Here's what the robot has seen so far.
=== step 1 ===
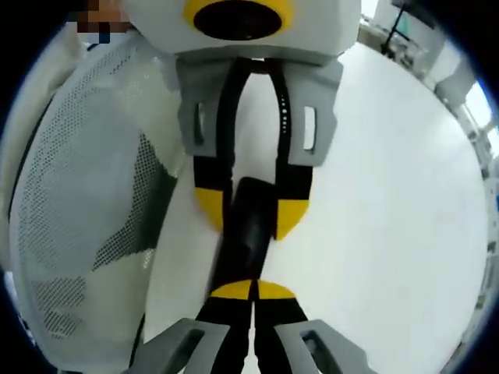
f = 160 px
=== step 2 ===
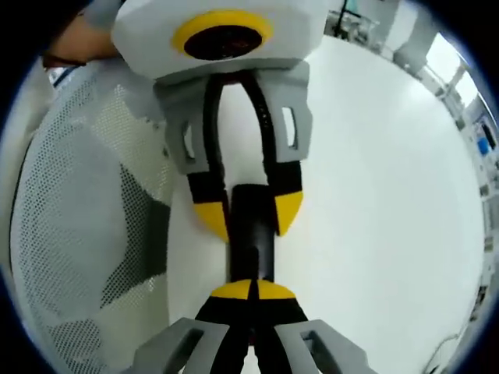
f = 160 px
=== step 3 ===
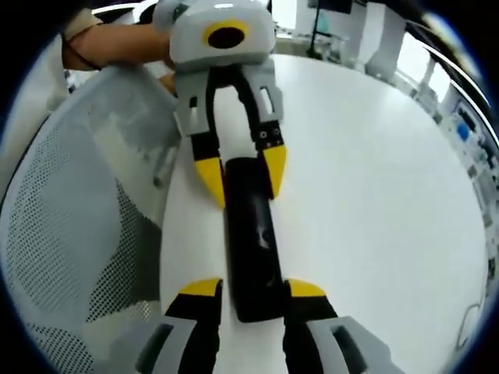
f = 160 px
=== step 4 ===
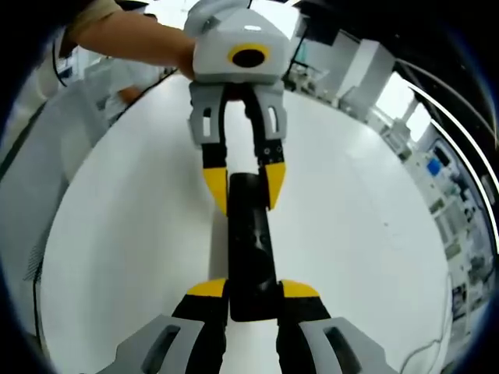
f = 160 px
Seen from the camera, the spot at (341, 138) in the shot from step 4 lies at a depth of 17.3 inches.
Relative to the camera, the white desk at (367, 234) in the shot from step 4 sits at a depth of 9.2 inches.
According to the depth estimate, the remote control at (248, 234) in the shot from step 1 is 5.1 inches from the camera.
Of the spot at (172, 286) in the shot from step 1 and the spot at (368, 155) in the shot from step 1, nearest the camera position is the spot at (172, 286) in the shot from step 1.
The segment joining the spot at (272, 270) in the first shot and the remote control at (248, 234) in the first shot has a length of 1.7 inches.
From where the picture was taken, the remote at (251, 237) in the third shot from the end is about 5.3 inches away.
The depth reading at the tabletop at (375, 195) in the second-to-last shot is 6.6 inches.
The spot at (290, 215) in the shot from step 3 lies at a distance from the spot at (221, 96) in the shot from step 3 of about 10.2 inches.
